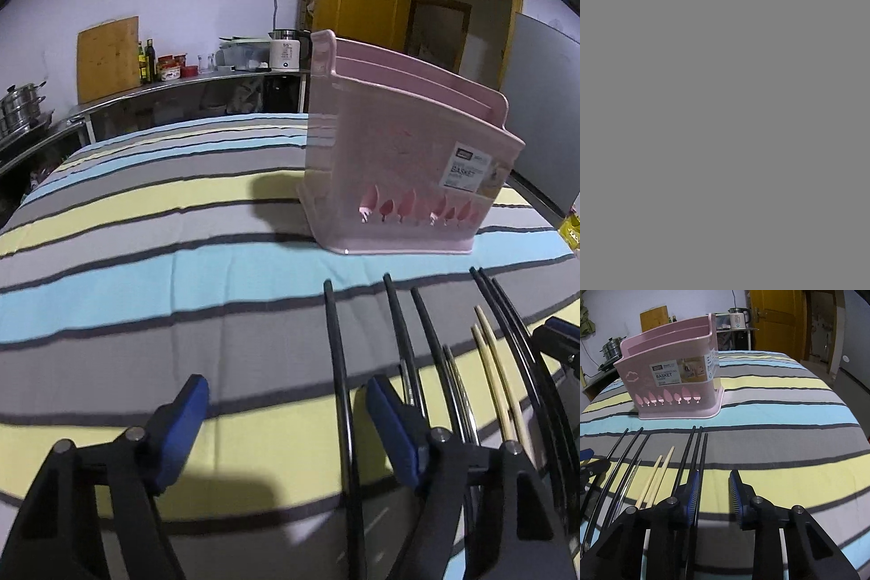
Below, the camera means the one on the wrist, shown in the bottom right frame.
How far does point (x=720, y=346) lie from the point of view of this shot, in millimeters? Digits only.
1349

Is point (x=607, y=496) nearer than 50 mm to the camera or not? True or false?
false

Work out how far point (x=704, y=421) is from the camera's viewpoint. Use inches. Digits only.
7.3

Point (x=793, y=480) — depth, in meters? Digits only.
0.120

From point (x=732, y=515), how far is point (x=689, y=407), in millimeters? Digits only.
144

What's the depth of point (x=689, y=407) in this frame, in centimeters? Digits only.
18.3

